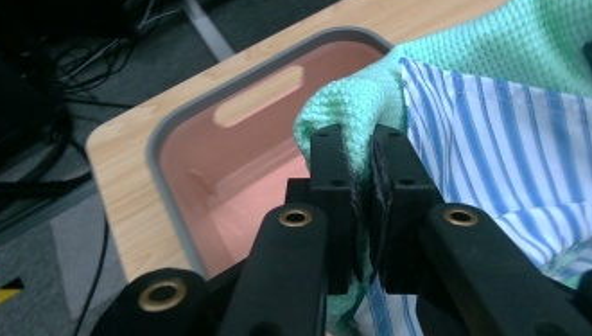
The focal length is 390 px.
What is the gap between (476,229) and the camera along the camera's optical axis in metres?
0.069

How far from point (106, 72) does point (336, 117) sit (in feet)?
5.908

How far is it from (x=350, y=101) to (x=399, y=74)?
0.029m

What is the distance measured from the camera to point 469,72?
0.135 meters

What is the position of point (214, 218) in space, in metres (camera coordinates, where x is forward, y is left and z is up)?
(0.338, 0.068, -0.042)

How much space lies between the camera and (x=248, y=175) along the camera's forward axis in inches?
13.92

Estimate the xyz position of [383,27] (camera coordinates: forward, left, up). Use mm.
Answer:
(440, -101, 161)

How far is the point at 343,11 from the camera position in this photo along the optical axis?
472mm

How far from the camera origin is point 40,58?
1.663 m

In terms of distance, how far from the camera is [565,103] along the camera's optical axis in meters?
0.127

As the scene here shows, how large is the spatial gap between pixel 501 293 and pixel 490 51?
4.10 inches

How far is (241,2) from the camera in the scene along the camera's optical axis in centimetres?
176.6

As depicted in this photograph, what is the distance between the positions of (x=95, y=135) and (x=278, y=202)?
0.233 metres

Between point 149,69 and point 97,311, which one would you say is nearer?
point 97,311

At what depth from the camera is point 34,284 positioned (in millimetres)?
1124

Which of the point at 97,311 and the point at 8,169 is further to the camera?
the point at 8,169

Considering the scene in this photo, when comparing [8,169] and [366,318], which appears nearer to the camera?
[366,318]

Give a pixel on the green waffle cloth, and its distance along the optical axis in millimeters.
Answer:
(524, 47), 125 millimeters
